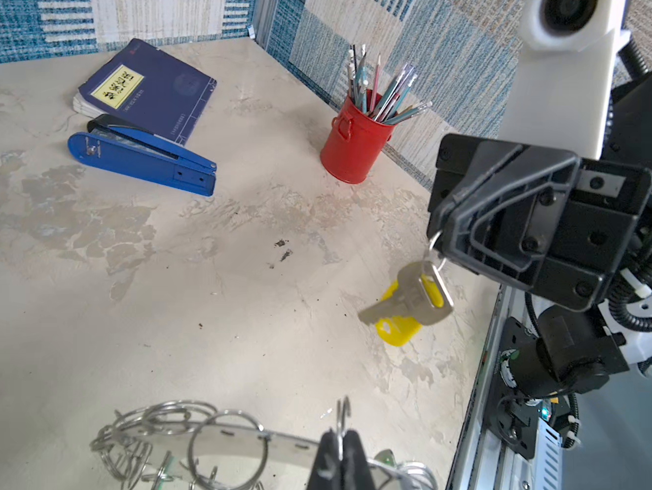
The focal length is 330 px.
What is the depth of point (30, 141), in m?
0.372
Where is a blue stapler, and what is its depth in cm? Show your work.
Pixel: (118, 147)
Opposite edges: (137, 177), (149, 132)
Span in pixels = √((149 − 137)² + (177 − 132)²) = 47 px
Actual span ≈ 5.7 cm
Distance = focal length × actual span / span in pixels = 330 × 5.7 / 47 = 40.0 cm
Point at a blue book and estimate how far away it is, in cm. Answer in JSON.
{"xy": [145, 87], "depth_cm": 47.8}
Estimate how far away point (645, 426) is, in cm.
53.7
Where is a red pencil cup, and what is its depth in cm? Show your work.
Pixel: (358, 137)
Opposite edges: (332, 175), (368, 117)
Span in pixels = √((368 − 332)² + (175 − 117)²) = 68 px
Actual span ≈ 11.0 cm
Distance = focal length × actual span / span in pixels = 330 × 11.0 / 68 = 53.4 cm
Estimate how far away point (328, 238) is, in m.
0.482
